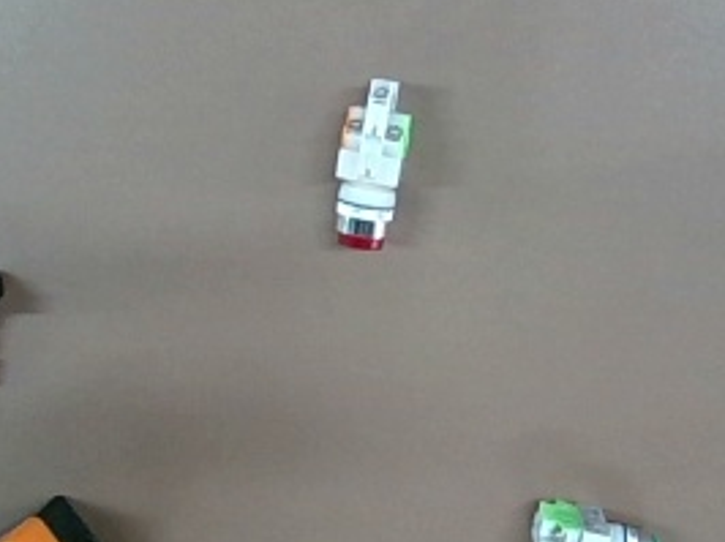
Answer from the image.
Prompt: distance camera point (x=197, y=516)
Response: 58.7 cm

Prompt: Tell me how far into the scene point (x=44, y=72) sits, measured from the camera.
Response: 54.9 cm

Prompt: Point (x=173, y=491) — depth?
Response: 58.6 cm

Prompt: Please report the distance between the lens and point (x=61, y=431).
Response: 58.6 cm

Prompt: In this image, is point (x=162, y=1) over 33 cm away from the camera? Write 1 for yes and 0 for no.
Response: 1

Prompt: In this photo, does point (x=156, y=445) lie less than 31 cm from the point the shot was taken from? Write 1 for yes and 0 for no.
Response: 0

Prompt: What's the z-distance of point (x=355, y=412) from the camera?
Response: 56.6 cm

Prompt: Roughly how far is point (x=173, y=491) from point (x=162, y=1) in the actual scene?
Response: 26.1 cm

